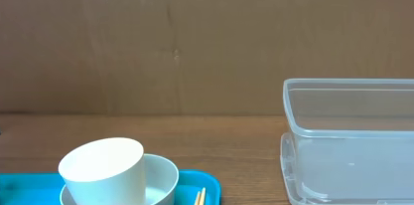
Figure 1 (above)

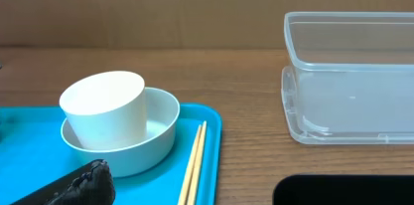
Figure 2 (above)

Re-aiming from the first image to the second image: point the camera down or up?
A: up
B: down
B
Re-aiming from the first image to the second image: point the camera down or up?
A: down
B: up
A
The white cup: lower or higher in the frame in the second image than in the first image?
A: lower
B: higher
B
